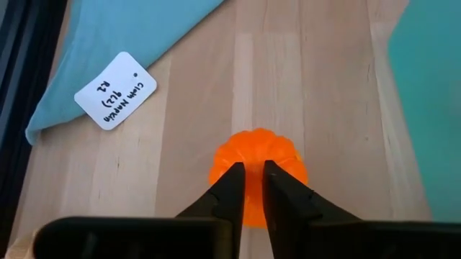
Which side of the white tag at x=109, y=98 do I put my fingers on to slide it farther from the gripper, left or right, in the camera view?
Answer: right
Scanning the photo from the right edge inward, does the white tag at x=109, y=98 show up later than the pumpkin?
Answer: yes
